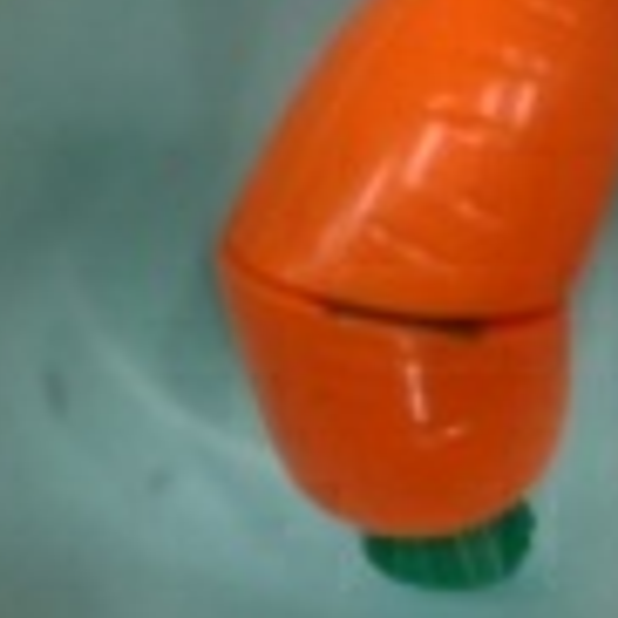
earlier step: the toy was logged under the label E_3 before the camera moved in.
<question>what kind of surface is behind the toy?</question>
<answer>a smooth, pale blue-green surface</answer>
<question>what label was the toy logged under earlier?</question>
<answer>it was logged under the label E_3.</answer>
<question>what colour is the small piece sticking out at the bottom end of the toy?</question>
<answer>green</answer>
<question>Work out how far the orange toy carrot at pixel (431, 227) is from the camera's viewpoint. Use a full sentence.</question>
<answer>The camera is 9.1 cm from the orange toy carrot at pixel (431, 227).</answer>
<question>What's the depth to point (539, 105)? Tell me briefly.</question>
<answer>Maybe 9.2 cm.</answer>
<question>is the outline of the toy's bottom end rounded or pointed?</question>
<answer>rounded</answer>
<question>What depth does the camera see point (200, 499) at? Tell me briefly.</question>
<answer>About 13.3 cm from the camera.</answer>
